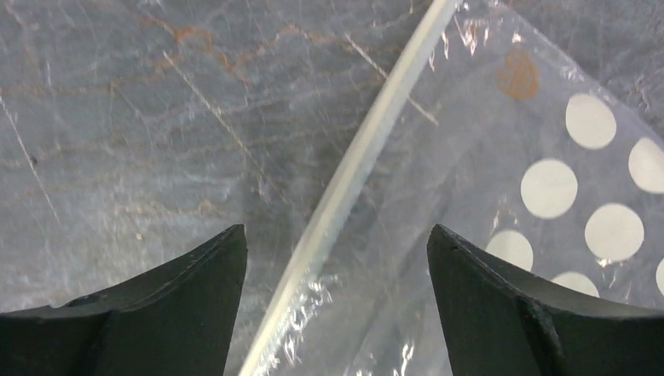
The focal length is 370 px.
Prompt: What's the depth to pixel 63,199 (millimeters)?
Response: 171

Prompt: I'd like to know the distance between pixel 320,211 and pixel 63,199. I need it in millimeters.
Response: 120

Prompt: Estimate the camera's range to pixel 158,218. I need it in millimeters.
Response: 180

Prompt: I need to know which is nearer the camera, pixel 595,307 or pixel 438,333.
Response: pixel 595,307

